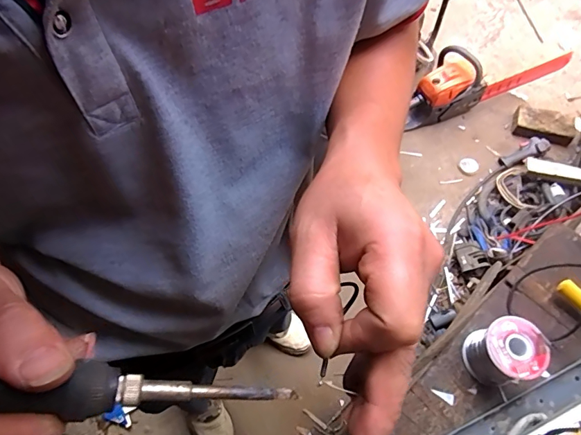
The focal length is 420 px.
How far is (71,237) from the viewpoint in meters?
0.296

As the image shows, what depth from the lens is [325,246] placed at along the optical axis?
0.200 metres

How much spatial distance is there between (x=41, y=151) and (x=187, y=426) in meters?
0.996

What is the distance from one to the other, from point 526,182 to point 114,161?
1362 millimetres

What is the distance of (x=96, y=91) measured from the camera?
0.200 meters

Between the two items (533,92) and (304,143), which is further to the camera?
(533,92)

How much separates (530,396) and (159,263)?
15.75 inches

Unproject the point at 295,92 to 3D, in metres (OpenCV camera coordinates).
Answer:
(0.003, -0.080, 0.270)

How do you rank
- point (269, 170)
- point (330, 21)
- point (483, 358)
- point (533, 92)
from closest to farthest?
1. point (330, 21)
2. point (269, 170)
3. point (483, 358)
4. point (533, 92)

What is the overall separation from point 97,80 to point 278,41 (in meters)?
0.098

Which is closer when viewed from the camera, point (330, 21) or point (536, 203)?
point (330, 21)

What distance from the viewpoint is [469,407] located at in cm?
44.1

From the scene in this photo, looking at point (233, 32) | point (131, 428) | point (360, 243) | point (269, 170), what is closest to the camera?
point (360, 243)

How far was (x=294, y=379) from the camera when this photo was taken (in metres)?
1.113

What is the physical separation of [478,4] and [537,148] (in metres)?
0.791

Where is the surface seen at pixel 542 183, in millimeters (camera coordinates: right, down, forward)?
(763, -102, 1274)

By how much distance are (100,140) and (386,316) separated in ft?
0.558

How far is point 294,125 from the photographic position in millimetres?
290

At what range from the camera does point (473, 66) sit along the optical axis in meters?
1.305

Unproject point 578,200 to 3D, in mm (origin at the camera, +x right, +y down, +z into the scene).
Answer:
(819, -48, 1197)

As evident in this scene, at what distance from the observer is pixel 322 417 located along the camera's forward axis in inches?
41.79

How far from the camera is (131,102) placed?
0.216 m

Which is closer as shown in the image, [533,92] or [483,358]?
[483,358]
